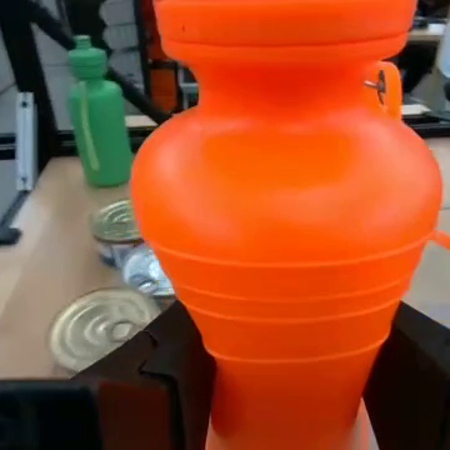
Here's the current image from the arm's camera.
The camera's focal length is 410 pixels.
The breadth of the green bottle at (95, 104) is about 6.6 cm.
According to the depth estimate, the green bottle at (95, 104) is 50.9 cm from the camera.
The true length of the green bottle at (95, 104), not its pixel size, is 19.1 cm.
